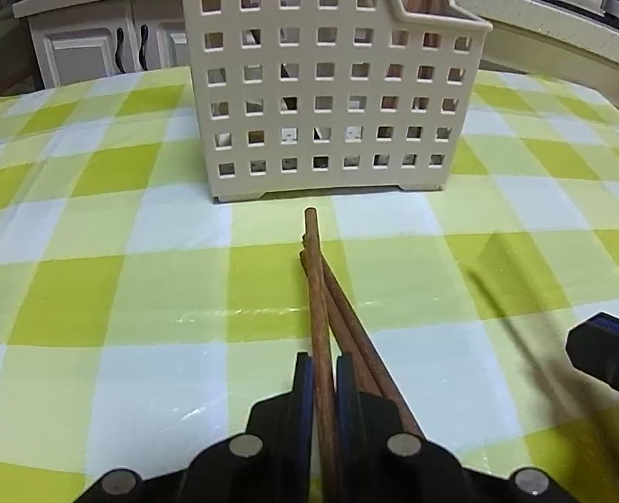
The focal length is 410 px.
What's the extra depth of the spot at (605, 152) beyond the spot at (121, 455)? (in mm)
177 millimetres
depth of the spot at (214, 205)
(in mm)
232 millimetres
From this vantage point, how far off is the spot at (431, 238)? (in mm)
214 millimetres
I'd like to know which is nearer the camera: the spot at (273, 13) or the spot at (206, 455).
the spot at (206, 455)
